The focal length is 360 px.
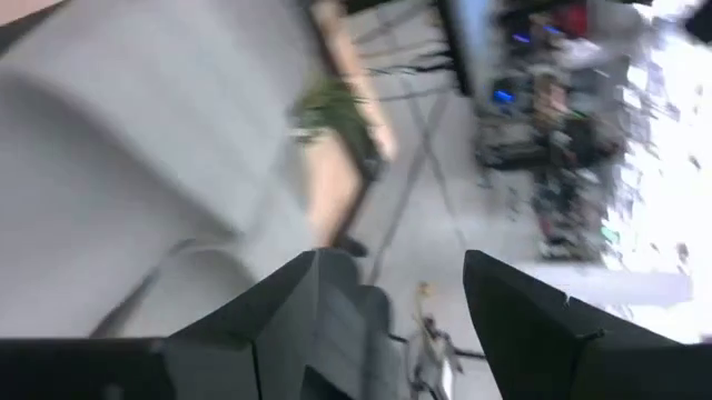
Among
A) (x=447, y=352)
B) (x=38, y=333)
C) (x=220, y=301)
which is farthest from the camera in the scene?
(x=447, y=352)

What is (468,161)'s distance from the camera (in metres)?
4.34

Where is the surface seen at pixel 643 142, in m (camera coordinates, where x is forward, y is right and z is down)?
(4.343, 3.489, -0.718)

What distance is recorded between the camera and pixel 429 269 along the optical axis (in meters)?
3.21

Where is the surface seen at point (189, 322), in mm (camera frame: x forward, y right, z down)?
(209, -97, 70)

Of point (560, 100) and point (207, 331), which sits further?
point (560, 100)

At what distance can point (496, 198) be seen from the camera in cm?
529.7

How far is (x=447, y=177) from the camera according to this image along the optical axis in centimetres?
372.2

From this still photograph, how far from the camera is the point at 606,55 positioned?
4.32 metres

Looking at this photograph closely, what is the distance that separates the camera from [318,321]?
252mm

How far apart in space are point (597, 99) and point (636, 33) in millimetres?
771

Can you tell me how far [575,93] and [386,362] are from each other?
5.29 m

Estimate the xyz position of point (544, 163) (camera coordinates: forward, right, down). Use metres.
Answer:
(4.508, 2.360, -0.476)

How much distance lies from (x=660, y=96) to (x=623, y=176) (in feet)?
3.30

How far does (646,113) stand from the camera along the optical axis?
423.7 cm

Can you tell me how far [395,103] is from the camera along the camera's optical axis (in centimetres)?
279.7

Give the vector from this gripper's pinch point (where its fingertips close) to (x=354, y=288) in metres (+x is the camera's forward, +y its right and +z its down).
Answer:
(0.205, -0.012, 0.057)

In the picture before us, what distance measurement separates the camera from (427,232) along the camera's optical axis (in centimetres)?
320.1

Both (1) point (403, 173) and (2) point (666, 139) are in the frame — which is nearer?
(1) point (403, 173)

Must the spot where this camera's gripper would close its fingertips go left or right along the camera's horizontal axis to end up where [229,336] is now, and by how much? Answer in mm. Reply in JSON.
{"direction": "left", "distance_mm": 31}

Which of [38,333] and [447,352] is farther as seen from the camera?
[447,352]

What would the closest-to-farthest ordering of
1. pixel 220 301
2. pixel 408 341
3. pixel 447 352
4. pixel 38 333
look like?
1. pixel 38 333
2. pixel 220 301
3. pixel 408 341
4. pixel 447 352

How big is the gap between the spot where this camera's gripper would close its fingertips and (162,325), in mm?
153

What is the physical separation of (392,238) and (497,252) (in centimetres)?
316.9

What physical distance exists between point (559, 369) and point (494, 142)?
521.3 cm

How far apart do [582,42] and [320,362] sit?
542.9 centimetres

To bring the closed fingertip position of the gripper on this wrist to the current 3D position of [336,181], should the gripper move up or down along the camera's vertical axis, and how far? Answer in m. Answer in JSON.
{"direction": "up", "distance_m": 0.053}
